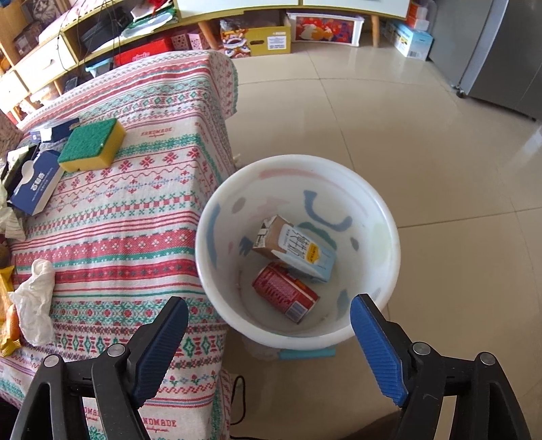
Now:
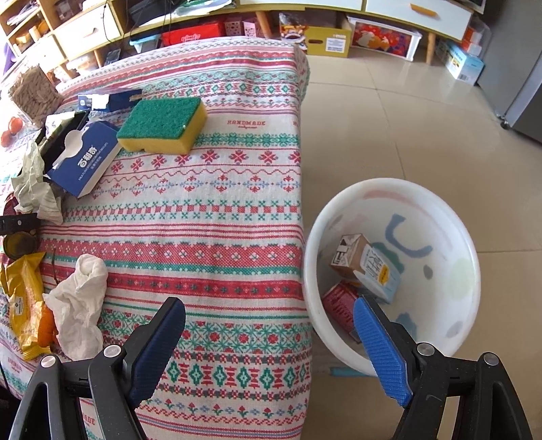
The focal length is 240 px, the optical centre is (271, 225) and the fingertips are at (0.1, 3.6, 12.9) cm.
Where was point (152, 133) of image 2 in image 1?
[80, 154]
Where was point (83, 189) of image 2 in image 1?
[35, 208]
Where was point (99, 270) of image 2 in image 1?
[46, 269]
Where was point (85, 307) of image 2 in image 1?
[40, 301]
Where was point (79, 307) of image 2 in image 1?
[36, 301]
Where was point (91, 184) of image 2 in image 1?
[42, 203]
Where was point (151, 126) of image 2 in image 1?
[80, 149]
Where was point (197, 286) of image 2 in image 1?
[113, 272]
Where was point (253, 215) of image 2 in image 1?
[155, 208]
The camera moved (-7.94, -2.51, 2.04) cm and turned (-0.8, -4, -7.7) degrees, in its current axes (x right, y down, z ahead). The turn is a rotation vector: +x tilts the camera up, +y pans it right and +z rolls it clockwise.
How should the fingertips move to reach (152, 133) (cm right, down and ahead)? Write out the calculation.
In image 1: (80, 154)
Lens distortion: too large to triangulate
Estimated depth ≈ 19.9 cm
Right of the camera ≈ -11.4 cm
Down from the camera ≈ -8.9 cm
Offset = (right, down, depth) - fingertips = (-11.4, -8.9, 19.9) - (0.1, 3.6, 12.9) = (-11.5, -12.5, 7.0) cm
Between the fingers? no
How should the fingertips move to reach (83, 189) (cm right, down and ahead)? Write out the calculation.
In image 1: (35, 208)
Lens distortion: too large to triangulate
Estimated depth ≈ 19.2 cm
Right of the camera ≈ -19.6 cm
Down from the camera ≈ -3.8 cm
Offset = (right, down, depth) - fingertips = (-19.6, -3.8, 19.2) - (0.1, 3.6, 12.9) = (-19.7, -7.4, 6.3) cm
Between the fingers? no
